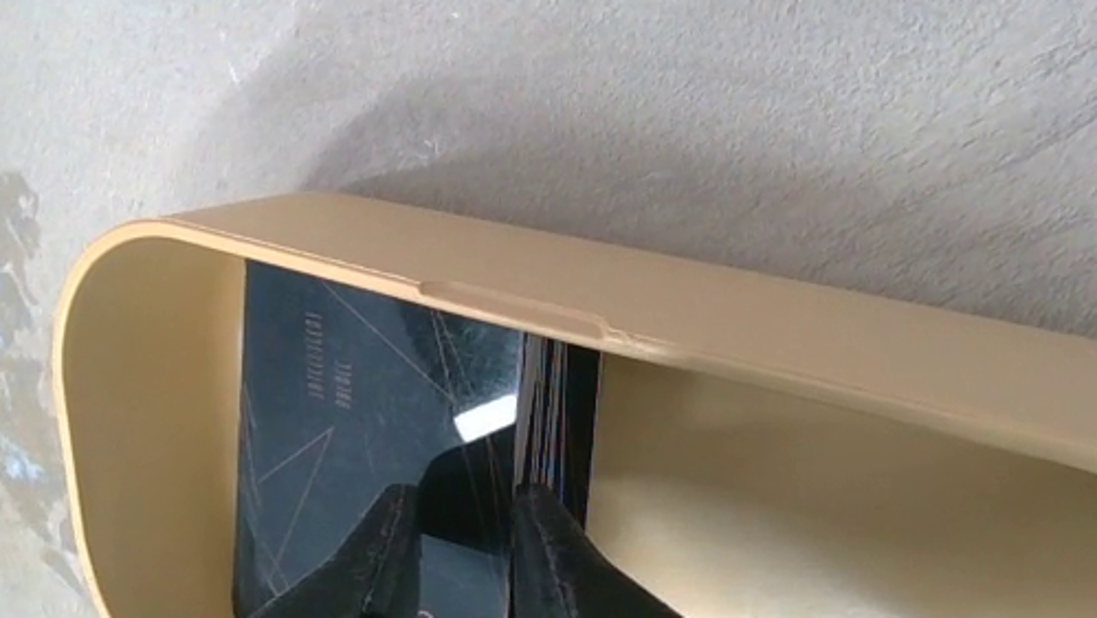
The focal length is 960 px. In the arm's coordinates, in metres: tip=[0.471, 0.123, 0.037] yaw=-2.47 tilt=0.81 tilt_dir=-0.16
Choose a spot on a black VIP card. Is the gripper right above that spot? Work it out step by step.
Black VIP card: pixel (379, 379)
Going straight down, the gripper lands at: (467, 502)
Offset right in the picture ≈ -0.013 m
Offset up in the picture ≈ 0.018 m
Picture right, in the arm's axes = (cos(yaw), sin(yaw)) = (cos(-2.47), sin(-2.47)) = (-0.783, -0.622)
Picture up, in the arm's axes = (-sin(yaw), cos(yaw)) = (0.622, -0.783)
Move = offset right · picture right + offset up · picture up = -0.013 · (-0.783, -0.622) + 0.018 · (0.622, -0.783) = (0.021, -0.006) m
Target = tip + move = (0.471, 0.123) + (0.021, -0.006) = (0.492, 0.117) m
Length of the move = √(0.021² + (-0.006)²) = 0.022 m
Lined up (within 0.02 m)? 0.022 ≥ 0.02, so no
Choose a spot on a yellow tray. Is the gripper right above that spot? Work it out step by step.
Yellow tray: pixel (909, 487)
Going straight down, the gripper lands at: (467, 502)
Offset right in the picture ≈ 0.059 m
Offset up in the picture ≈ 0.010 m
Picture right, in the arm's axes = (cos(yaw), sin(yaw)) = (cos(-2.47), sin(-2.47)) = (-0.783, -0.622)
Picture up, in the arm's axes = (-sin(yaw), cos(yaw)) = (0.622, -0.783)
Move = offset right · picture right + offset up · picture up = 0.059 · (-0.783, -0.622) + 0.010 · (0.622, -0.783) = (-0.040, -0.045) m
Target = tip + move = (0.471, 0.123) + (-0.040, -0.045) = (0.431, 0.078) m
Length of the move = √((-0.040)² + (-0.045)²) = 0.060 m
Lined up (within 0.02 m)? 0.060 ≥ 0.02, so no
